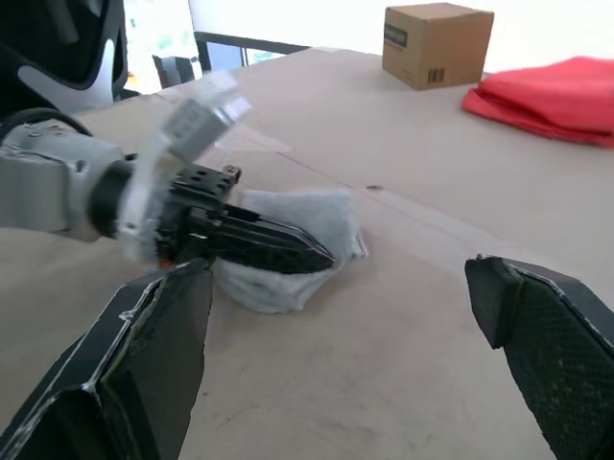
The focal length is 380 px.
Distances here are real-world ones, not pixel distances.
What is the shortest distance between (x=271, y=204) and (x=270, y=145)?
16.6cm

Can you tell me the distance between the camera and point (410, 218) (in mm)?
279

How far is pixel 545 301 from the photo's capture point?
7.2 cm

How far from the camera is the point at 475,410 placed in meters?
0.161

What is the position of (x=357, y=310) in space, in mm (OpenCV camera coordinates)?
(29, 45, 211)

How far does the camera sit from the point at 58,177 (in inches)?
7.95

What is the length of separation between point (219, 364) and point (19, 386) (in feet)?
0.332

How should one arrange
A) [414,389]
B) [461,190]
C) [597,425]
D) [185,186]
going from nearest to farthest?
[597,425] < [414,389] < [185,186] < [461,190]

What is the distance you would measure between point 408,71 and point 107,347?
22.18 inches

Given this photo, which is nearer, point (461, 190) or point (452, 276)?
point (452, 276)

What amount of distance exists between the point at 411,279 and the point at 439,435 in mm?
92

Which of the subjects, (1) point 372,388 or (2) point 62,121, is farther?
(2) point 62,121

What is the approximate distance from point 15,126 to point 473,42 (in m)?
0.515

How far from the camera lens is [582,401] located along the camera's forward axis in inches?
2.49

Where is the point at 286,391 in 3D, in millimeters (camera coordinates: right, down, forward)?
(-9, 76, 176)

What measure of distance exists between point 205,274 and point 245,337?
11.8 cm

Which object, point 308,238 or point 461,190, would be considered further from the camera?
point 461,190

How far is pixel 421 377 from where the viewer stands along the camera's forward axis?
0.577ft

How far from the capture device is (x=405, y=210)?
0.287m

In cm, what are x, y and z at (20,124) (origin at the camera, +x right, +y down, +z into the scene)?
(-16.3, -6.1, 21.3)

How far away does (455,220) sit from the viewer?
27.2cm

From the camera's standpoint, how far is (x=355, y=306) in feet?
0.702

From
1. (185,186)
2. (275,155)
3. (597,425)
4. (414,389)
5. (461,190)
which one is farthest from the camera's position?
(275,155)
